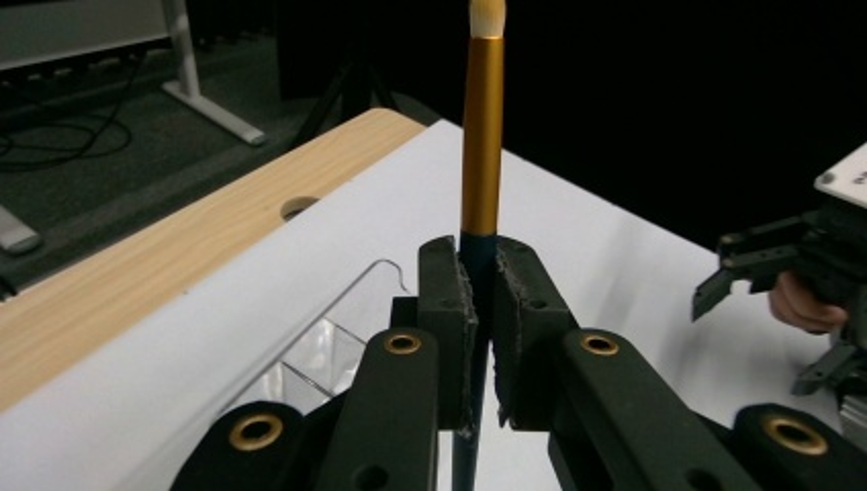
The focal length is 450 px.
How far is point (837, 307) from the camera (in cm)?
32.0
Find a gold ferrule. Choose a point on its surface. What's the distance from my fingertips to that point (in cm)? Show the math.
Where the fingertips would meet: pixel (471, 275), depth: about 11.4 cm
Gold ferrule: pixel (483, 105), depth: about 8.7 cm
Ahead = object depth - fingertip depth = 8.7 - 11.4 = -2.7 cm
Right of the fingertips: about 0.0 cm
Down from the fingertips: about -3.5 cm
Straight-line distance = sqrt(ahead^2 + right^2 + down^2) = sqrt((-2.7)^2 + 0.0^2 + (-3.5)^2) = 4.4 cm
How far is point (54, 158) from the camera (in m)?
1.338
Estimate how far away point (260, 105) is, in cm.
177.3
